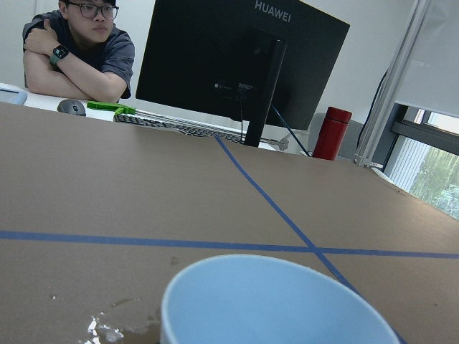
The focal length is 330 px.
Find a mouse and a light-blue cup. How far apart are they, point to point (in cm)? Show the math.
Mouse: at (72, 107), depth ~ 95.3 cm
Light-blue cup: at (233, 299), depth ~ 17.1 cm
Difference in the image plane ~ 51.9 cm
Depth difference = 95.3 - 17.1 = 78.2 cm
Distance = sqrt(difference in the image plane**2 + depth difference**2) = sqrt(51.9**2 + 78.2**2) = 93.9 cm
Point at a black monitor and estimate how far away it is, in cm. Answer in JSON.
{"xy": [219, 56], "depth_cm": 75.9}
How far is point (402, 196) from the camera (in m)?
0.662
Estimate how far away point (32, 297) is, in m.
0.198
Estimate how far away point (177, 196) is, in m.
0.387
